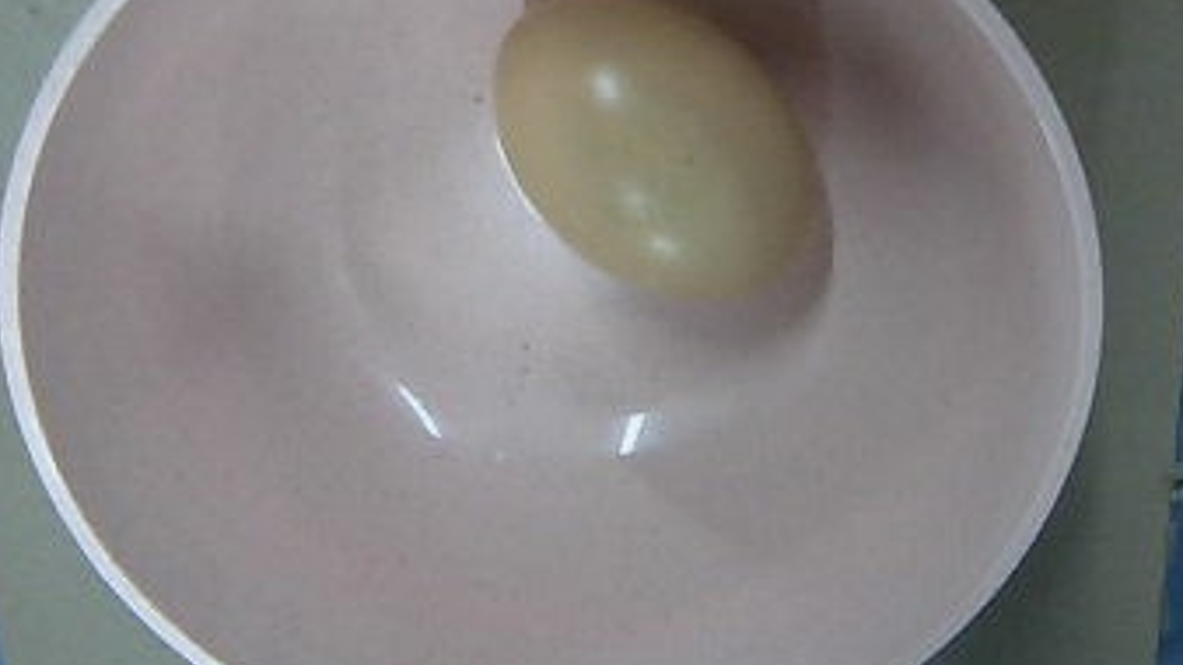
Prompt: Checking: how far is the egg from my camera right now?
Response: 0.247m

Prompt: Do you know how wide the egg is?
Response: 0.057m

